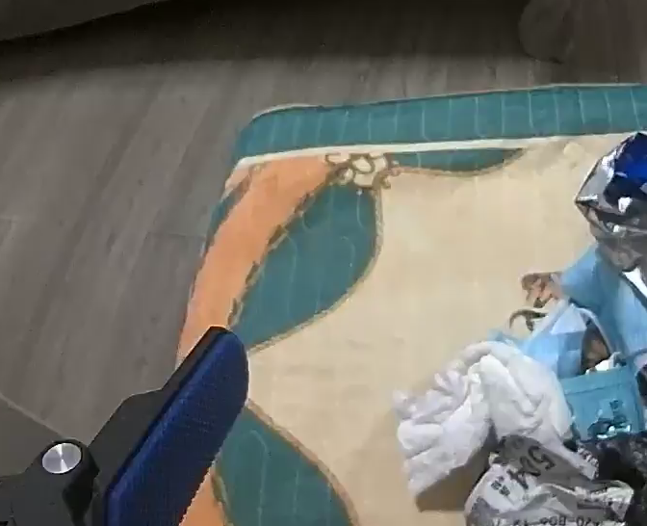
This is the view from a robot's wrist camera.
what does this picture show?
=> a dark gripper finger with a blue pad reaches over a patterned rug that has a pile of crumpled litter on it.
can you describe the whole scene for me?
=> a cream, teal and orange rug lies on a grey wood-look floor. on the right side of it there's a heap of crumpled stuff, including something white, some light blue material, shiny silver and blue foil and printed plastic. a black and blue gripper finger pokes in from the lower left.
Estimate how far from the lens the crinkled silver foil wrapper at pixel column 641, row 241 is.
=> Approximately 25.9 centimeters.
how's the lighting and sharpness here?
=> dim towards the top, a bit soft
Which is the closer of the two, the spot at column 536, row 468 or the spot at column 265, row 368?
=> The spot at column 536, row 468, I think.
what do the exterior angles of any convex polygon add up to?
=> 360 degrees
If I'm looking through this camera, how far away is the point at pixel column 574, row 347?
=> Its depth is about 27.5 centimeters.
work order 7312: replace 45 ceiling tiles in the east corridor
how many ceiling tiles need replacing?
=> the work order calls for 45 ceiling tiles.
